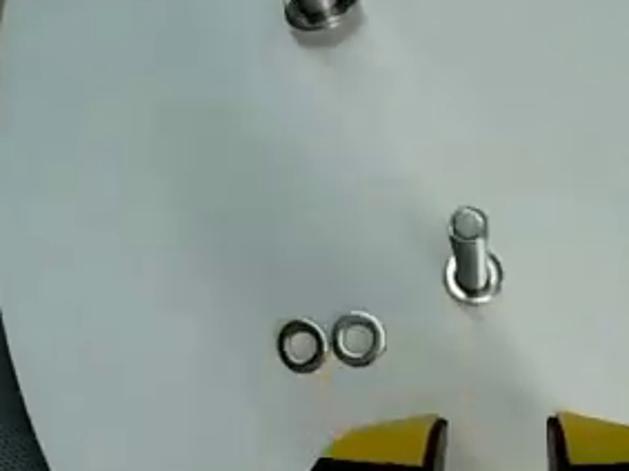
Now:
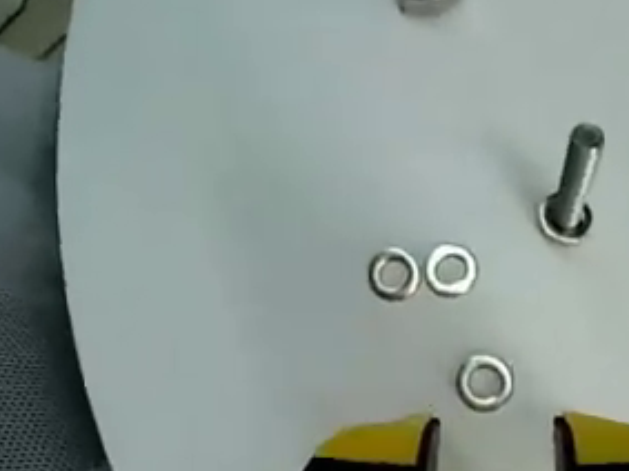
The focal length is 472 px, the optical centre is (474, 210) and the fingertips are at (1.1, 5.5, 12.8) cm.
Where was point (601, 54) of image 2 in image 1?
[517, 72]
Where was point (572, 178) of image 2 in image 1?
[466, 260]
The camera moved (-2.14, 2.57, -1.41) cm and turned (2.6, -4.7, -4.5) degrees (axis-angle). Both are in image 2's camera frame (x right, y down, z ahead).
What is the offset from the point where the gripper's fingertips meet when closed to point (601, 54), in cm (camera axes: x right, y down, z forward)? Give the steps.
Same point in image 1: (517, 72)
Lens distortion: too large to triangulate
Depth by eye ≈ 20.5 cm
Right of the camera ≈ 5.9 cm
Down from the camera ≈ -7.2 cm
Offset = (right, down, depth) − fingertips = (5.9, -7.2, 20.5) − (1.1, 5.5, 12.8) = (4.8, -12.7, 7.7) cm
If I closed now, would that point be between the fingertips? no
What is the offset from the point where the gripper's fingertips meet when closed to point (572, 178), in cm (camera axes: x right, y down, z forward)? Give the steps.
Same point in image 1: (466, 260)
Lens distortion: small
Without the rotation = (466, 260) rotated by (-2.6, 4.7, 4.5) degrees = (500, 283)
Shift in y = 283 − 178 = 105 px
Pixels from centre = 283 − 210 = 73 px
Depth = (focal length × move down − pixels from centre × move ahead) ÷ shift = (472 × 2.57 − 73 × (-1.41)) ÷ 105 = (1213.04 − (-102.93)) ÷ 105 = 1315.97 ÷ 105 = 12.5 cm
Right of the camera = (x − centre x) × depth ÷ focal length = (572 − 474) × 12.5 ÷ 472 = 2.6 cm
Down from the camera = (y − centre y) × depth ÷ focal length = (178 − 210) × 12.5 ÷ 472 = -0.8 cm
Offset = (right, down, depth) − fingertips = (2.6, -0.8, 12.5) − (1.1, 5.5, 12.8) = (1.5, -6.3, -0.3) cm
If I closed now, would that point be between the fingertips? no
